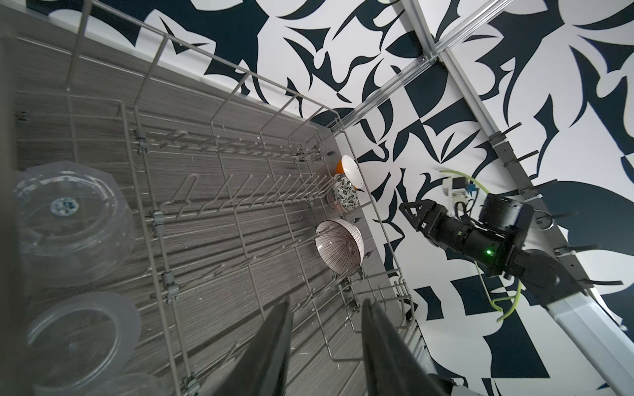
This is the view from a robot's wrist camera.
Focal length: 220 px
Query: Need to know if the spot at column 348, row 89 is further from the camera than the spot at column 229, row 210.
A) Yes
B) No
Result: A)
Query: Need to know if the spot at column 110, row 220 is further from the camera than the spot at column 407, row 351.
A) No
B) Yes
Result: B)
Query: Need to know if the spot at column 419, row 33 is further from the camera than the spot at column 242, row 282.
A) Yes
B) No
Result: A)
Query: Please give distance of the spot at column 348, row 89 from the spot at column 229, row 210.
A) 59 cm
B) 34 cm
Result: A)
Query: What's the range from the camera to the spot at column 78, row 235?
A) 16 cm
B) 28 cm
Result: A)
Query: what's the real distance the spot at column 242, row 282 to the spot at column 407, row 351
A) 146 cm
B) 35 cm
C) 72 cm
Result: B)
